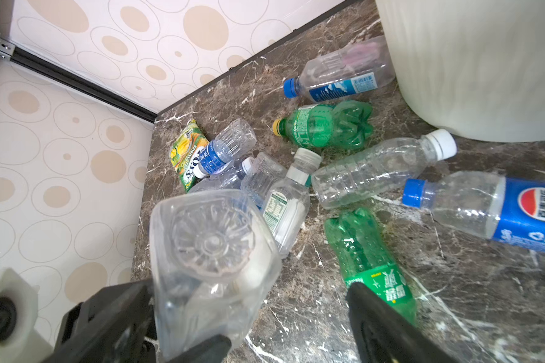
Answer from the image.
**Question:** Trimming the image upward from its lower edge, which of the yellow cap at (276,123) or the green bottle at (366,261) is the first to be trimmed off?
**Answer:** the green bottle

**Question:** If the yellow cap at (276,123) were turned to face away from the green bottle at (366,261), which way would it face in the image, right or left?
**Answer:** left

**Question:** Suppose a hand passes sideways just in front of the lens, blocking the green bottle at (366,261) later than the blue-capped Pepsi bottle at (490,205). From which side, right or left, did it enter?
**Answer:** right

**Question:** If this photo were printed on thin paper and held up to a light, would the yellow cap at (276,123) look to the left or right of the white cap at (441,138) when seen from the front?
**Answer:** left

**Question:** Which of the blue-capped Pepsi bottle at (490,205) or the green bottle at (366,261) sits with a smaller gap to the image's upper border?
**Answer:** the blue-capped Pepsi bottle

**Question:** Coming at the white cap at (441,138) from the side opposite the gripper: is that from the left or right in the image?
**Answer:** right

